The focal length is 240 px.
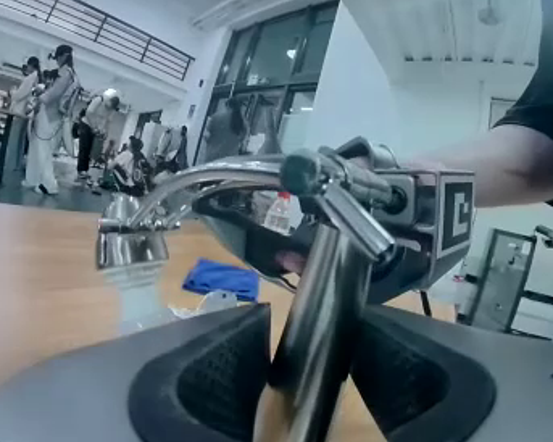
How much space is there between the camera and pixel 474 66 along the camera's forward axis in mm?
1900

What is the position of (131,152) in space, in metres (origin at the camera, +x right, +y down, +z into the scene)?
(-1.811, -0.798, 2.766)

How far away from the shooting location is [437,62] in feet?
7.091

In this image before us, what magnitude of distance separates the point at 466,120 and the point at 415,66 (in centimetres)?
94.5

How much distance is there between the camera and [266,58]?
179.51 inches

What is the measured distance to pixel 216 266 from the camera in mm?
568

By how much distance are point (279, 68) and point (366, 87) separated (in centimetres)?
225.7

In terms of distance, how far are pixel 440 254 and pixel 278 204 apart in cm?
50.3

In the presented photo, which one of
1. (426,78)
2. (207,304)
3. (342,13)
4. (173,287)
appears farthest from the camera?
(342,13)

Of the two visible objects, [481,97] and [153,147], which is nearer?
[481,97]

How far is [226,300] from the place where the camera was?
38.6cm

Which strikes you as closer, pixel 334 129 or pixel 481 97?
pixel 481 97

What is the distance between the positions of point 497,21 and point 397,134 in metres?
1.716

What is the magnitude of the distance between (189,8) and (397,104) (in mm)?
5937

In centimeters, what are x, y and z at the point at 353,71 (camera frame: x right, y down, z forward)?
(106.8, -212.4, 295.6)

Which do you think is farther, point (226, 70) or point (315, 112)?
point (226, 70)

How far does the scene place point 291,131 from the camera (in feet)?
13.483

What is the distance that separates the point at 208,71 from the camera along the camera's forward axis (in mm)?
5238

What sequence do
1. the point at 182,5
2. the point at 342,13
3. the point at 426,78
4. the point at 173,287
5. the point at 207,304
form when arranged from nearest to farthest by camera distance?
1. the point at 207,304
2. the point at 173,287
3. the point at 426,78
4. the point at 342,13
5. the point at 182,5

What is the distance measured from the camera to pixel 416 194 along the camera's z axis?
0.121m

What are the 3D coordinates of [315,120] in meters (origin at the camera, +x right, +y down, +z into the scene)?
(0.554, -1.494, 3.375)

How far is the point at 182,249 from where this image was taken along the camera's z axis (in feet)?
2.185

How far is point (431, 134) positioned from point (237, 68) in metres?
4.628
